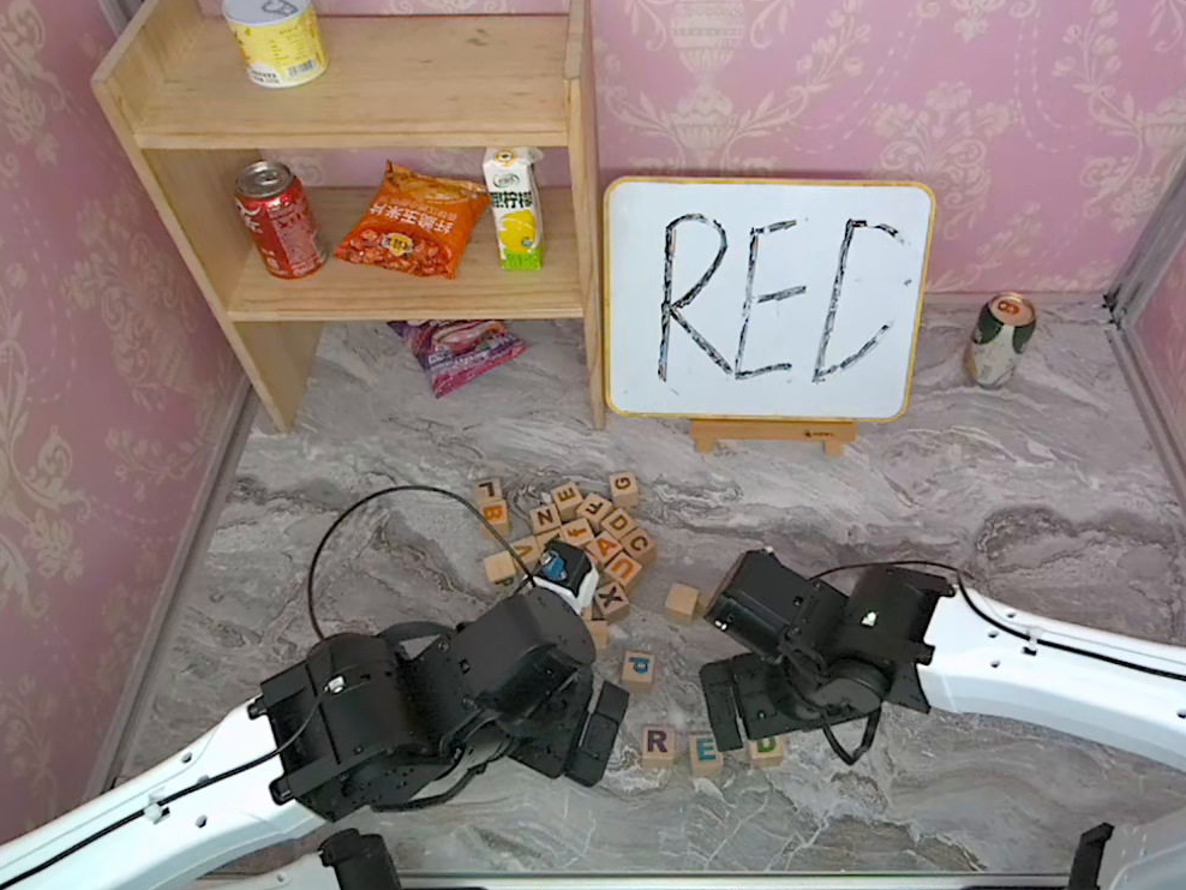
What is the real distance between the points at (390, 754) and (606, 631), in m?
0.477
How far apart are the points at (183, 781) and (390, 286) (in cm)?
59.2
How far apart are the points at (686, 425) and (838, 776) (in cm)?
41.7
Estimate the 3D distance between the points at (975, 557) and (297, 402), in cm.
83.2
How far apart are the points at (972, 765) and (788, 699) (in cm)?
29.0
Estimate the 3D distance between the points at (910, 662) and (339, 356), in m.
0.885
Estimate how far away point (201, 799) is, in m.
0.437
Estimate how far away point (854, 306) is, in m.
0.977
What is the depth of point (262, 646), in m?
0.926
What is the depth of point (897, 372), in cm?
101.5
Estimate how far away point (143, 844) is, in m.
0.429
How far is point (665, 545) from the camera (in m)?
0.993
